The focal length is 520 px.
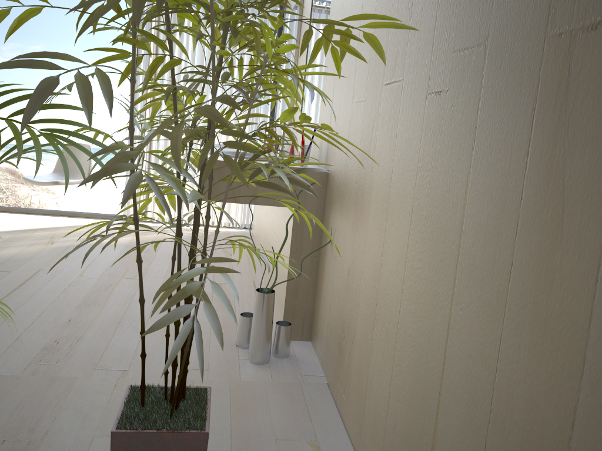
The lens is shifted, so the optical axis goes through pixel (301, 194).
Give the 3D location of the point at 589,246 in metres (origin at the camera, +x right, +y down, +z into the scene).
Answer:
(0.36, 0.07, 0.66)

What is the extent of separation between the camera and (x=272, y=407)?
1739mm

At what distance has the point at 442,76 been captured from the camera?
1.14 m

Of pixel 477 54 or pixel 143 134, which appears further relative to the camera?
pixel 143 134

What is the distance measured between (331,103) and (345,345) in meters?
1.08

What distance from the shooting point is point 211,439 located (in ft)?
5.01

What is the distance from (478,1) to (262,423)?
1348 mm

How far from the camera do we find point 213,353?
211 cm

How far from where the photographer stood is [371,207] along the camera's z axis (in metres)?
1.59

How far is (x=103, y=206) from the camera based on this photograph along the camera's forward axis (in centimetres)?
1450

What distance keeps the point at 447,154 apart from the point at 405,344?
0.47 m

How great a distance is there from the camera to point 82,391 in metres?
1.72

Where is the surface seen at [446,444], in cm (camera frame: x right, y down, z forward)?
(28, 48, 99)

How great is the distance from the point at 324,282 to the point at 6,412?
3.89 ft

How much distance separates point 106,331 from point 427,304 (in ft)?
5.24

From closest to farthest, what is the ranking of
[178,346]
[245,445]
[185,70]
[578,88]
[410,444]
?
[578,88], [178,346], [410,444], [245,445], [185,70]

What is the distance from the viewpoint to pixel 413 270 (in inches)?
48.0

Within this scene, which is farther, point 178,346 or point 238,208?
point 238,208

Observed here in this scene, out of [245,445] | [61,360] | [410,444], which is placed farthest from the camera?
[61,360]

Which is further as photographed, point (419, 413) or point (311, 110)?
point (311, 110)

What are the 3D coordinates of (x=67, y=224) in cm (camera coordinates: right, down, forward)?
(-192, 25, 428)

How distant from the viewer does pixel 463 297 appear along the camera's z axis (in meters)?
0.97

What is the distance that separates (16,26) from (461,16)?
2.84 feet
